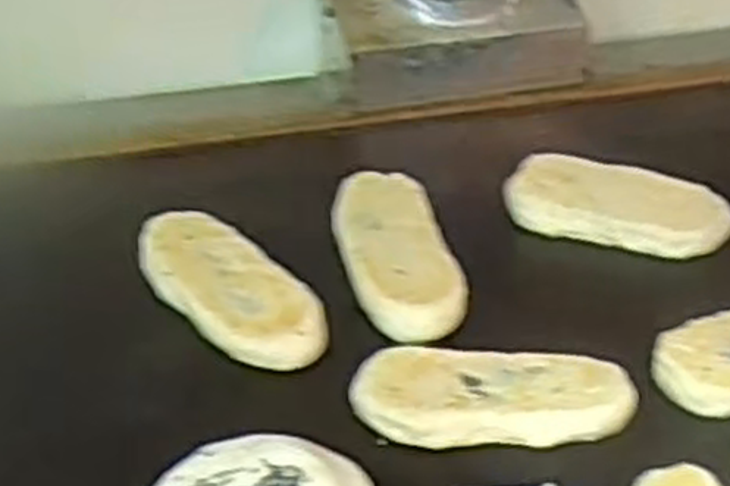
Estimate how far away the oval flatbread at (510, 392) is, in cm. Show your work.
Edge pixels: (348, 399), (638, 399)
Real size ~ 17.1 cm
Size in the image = 638 - 348 = 290 px
Focal length ~ 1120 px
Depth = focal length * real size / size in the image = 1120 * 17.1 / 290 = 66.0 cm
